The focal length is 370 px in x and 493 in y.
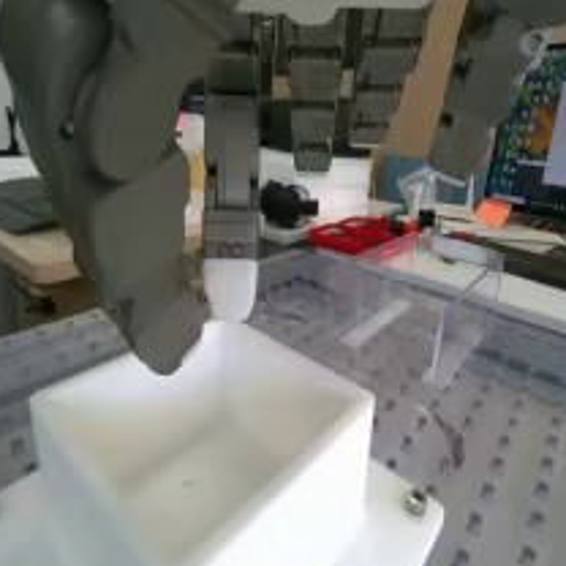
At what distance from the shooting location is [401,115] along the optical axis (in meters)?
2.819

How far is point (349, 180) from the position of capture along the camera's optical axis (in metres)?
1.344

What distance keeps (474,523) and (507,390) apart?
13.8 centimetres

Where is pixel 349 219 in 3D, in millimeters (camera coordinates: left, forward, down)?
(-193, 1074, -140)

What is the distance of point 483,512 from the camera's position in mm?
201

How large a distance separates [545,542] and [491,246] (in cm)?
86.2

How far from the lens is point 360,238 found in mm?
927

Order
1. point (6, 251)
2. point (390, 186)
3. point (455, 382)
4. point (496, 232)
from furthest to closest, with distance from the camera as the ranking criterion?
point (390, 186), point (496, 232), point (6, 251), point (455, 382)

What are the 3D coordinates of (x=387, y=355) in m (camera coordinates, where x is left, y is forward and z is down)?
(-0.095, 0.336, 0.049)

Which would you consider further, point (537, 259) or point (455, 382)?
point (537, 259)

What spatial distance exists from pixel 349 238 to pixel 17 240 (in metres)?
0.663

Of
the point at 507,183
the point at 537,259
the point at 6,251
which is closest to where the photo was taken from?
the point at 6,251

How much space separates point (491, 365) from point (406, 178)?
902 millimetres

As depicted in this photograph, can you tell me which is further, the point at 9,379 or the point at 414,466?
the point at 9,379

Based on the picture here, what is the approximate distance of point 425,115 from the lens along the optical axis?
2.701 meters

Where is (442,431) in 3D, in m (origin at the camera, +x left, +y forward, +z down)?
(-0.111, 0.255, 0.078)

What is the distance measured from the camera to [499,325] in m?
0.402

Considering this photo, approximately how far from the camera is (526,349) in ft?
1.175

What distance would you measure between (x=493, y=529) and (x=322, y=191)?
43.85 inches

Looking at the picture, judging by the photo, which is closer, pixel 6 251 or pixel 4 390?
pixel 4 390

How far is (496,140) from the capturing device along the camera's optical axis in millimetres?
1003

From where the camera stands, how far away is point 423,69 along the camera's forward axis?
105.28 inches

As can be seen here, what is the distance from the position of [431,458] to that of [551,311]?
1.817 feet
